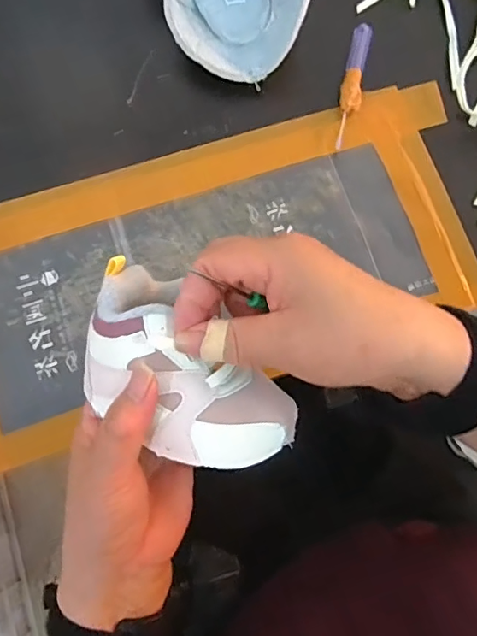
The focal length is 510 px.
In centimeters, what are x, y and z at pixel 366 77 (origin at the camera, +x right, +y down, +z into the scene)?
(11.4, -21.5, 45.2)

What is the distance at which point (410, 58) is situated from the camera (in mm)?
457

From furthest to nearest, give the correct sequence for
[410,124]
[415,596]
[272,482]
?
1. [410,124]
2. [272,482]
3. [415,596]

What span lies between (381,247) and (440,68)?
18.3 cm

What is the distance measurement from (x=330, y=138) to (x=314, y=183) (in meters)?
0.045

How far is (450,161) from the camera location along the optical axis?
17.25 inches

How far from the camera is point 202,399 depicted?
27.1 centimetres

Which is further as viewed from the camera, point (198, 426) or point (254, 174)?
point (254, 174)

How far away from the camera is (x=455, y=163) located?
43.7cm

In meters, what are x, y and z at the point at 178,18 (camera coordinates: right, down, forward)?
(-0.052, -0.258, 0.436)

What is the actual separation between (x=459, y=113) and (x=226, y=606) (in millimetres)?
430

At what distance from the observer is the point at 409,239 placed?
1.360ft

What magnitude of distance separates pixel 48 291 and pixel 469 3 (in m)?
0.458

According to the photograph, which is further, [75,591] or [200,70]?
[200,70]

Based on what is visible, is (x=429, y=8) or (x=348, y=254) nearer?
(x=348, y=254)

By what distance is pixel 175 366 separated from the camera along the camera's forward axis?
26.9 centimetres

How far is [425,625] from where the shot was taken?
24.6cm

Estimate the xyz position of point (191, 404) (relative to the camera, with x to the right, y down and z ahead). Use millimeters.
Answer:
(-25, 46, 269)

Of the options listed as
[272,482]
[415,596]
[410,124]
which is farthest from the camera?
[410,124]

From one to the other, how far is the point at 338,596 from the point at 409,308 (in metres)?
0.177

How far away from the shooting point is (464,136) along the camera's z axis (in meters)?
0.441

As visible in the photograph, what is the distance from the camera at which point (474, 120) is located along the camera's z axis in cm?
44.0

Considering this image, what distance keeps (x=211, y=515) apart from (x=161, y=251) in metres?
0.206
